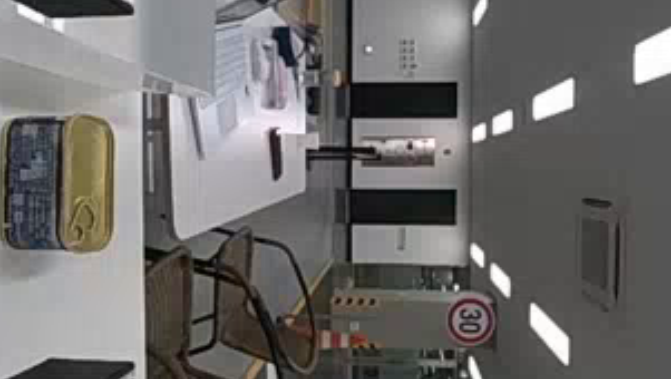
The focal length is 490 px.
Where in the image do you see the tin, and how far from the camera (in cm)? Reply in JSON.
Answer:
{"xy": [30, 188], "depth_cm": 37.0}

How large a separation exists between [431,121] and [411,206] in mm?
1475

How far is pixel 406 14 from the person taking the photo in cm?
789.9

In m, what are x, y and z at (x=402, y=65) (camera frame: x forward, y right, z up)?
(7.917, 1.111, 2.044)

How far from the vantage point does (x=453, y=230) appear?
8242mm

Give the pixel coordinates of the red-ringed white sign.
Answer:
(469, 322)

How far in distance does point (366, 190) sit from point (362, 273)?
1.424 metres

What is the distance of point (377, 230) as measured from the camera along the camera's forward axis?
8283 millimetres

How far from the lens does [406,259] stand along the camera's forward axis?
829.5 centimetres

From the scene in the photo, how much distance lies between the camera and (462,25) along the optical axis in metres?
7.892

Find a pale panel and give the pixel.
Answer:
(404, 313)

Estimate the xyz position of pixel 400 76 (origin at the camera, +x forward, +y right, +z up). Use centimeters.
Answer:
(793.2, 107.5, 186.2)

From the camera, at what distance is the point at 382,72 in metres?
7.915

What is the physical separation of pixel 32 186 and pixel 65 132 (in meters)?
0.047

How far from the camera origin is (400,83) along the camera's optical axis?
7.974 metres

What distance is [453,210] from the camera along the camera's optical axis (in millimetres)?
8186
